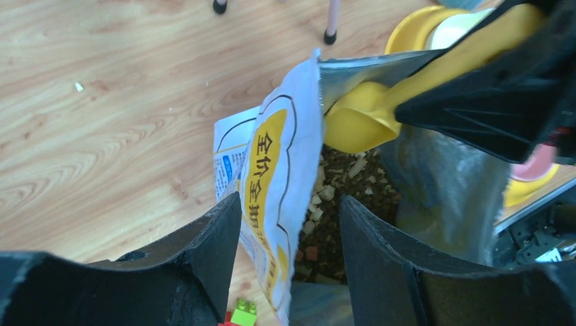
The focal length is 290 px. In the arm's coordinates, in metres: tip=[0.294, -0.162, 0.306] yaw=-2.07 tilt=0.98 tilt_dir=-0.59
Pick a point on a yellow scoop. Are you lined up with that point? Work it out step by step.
Yellow scoop: pixel (363, 125)
Spot straight below the gripper: (288, 199)
Gap right in the picture ≈ 0.072 m
Gap up in the picture ≈ 0.061 m
Picture right, in the arm's axes = (cos(yaw), sin(yaw)) = (cos(-2.07), sin(-2.07)) = (-0.479, -0.878)
Picture up, in the arm's axes = (-sin(yaw), cos(yaw)) = (0.878, -0.479)
Move = gap right × picture right + gap up × picture up = 0.072 × (-0.479, -0.878) + 0.061 × (0.878, -0.479) = (0.019, -0.092) m
Goal = tip + move = (0.294, -0.162) + (0.019, -0.092) = (0.313, -0.254) m
Distance to move = √(0.019² + (-0.092)²) = 0.094 m
Lined up (within 0.02 m)? 0.094 ≥ 0.02, so no
